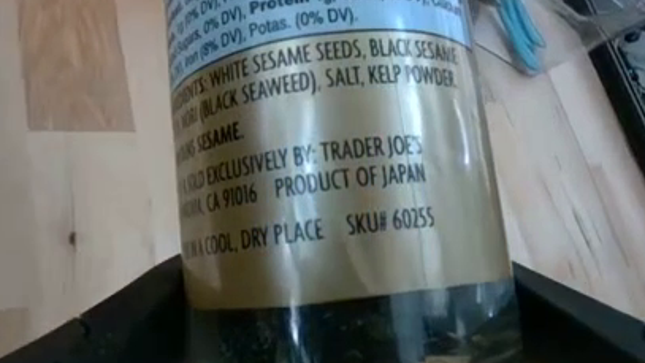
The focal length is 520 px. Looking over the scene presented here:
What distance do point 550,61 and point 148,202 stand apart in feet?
1.227

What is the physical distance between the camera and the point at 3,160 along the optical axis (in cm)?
20.5

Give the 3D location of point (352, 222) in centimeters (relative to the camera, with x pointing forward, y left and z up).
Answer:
(7.2, -0.4, -0.6)

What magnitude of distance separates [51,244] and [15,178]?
0.103ft

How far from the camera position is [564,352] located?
0.079 m

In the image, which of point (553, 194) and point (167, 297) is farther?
point (553, 194)

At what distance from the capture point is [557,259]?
0.391 m

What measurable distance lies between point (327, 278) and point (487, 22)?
1.452 ft

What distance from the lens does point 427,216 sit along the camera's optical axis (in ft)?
0.245

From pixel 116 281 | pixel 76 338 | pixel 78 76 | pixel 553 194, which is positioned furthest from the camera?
pixel 553 194

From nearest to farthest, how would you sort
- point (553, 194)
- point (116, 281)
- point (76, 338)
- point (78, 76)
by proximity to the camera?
point (76, 338), point (116, 281), point (78, 76), point (553, 194)

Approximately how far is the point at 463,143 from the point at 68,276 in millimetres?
178

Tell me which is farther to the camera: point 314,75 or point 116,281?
point 116,281

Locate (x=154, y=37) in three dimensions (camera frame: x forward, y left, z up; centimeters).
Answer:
(26.9, 8.9, 7.6)

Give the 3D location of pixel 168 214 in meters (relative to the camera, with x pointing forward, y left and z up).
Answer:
(0.236, 0.071, -0.016)

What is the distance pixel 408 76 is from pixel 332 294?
0.034 meters

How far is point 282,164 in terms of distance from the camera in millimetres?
74

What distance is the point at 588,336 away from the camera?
0.241ft

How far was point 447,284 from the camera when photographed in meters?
0.074

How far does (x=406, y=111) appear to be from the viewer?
77mm

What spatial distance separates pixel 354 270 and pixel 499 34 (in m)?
0.445

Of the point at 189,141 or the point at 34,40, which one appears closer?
the point at 189,141

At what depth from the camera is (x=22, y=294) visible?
19.0cm
